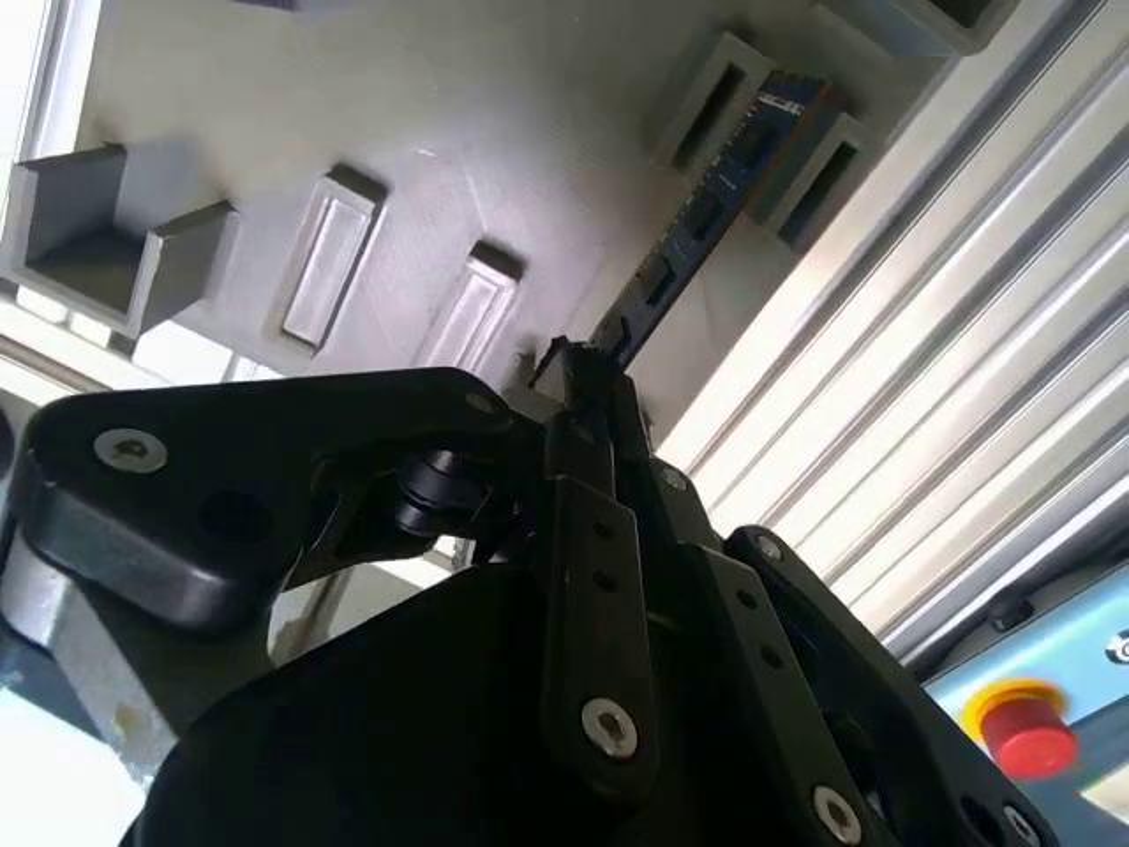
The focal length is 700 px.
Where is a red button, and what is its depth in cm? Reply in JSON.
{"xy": [1029, 740], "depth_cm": 25.2}
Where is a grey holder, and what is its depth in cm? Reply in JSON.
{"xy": [127, 281], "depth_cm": 20.3}
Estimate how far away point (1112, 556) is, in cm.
26.6
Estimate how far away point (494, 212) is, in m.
0.211
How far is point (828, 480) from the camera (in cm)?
26.2
